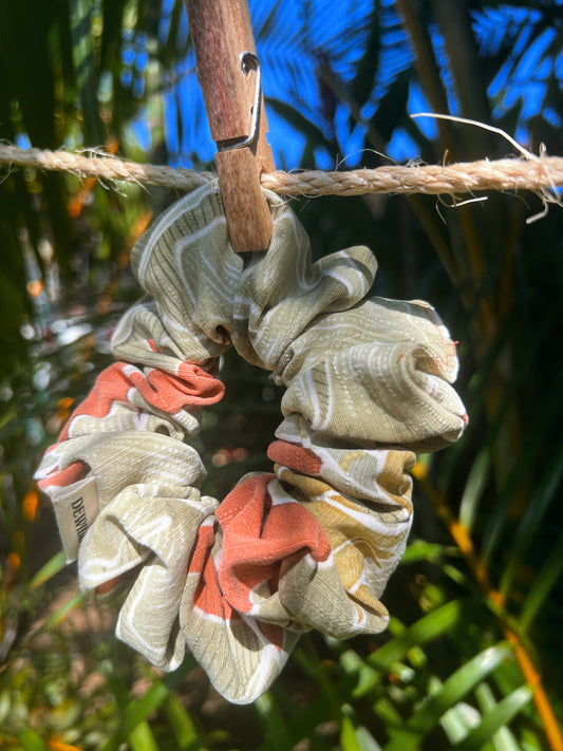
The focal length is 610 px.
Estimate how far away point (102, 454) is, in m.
0.139
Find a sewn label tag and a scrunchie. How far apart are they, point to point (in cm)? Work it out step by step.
Sewn label tag: pixel (75, 512), depth ~ 14.5 cm
Scrunchie: pixel (316, 449), depth ~ 13.6 cm
Difference across the image ~ 5.9 cm
Depth difference = 14.5 - 13.6 = 0.9 cm
Straight-line distance = sqrt(difference across the image**2 + depth difference**2) = sqrt(5.9**2 + 0.9**2) = 6.0 cm
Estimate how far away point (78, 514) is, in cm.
14.6
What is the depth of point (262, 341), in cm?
14.2
